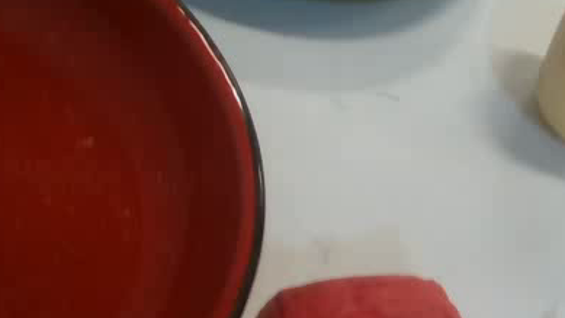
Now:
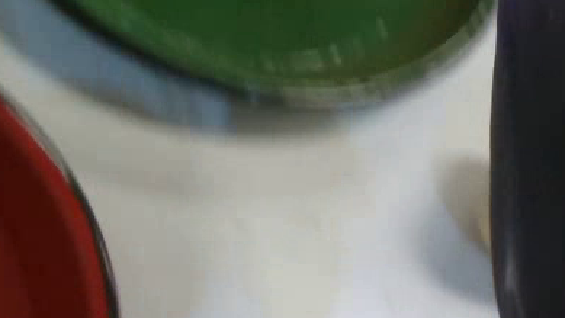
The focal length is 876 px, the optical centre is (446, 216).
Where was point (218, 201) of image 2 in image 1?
[309, 75]
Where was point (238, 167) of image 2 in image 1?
[323, 49]
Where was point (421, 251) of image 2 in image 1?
[489, 124]
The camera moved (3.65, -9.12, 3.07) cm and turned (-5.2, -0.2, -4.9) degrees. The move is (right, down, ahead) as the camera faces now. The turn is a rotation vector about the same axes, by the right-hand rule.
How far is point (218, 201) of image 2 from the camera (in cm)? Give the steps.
In image 1: (309, 75)
Lens distortion: small
Without the rotation = (309, 75) rotated by (5.2, 0.2, 4.9) degrees = (326, -19)
Shift in y = -19 - 201 = -220 px
Pixels from centre = -19 - 216 = -235 px
Depth = (focal length * move down - pixels from centre * move ahead) / shift = (876 * (-9.12) - (-235) * 3.07) / (-220) = (-7989.12 - (-721.45)) / (-220) = -7267.67 / (-220) = 33.0 cm
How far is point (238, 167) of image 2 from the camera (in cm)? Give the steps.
In image 1: (323, 49)
Lens distortion: small
Without the rotation = (323, 49) rotated by (5.2, 0.2, 4.9) degrees = (342, -45)
Shift in y = -45 - 167 = -212 px
Pixels from centre = -45 - 216 = -261 px
Depth = (focal length * move down - pixels from centre * move ahead) / shift = (876 * (-9.12) - (-261) * 3.07) / (-212) = (-7989.12 - (-801.27)) / (-212) = -7187.85 / (-212) = 33.9 cm
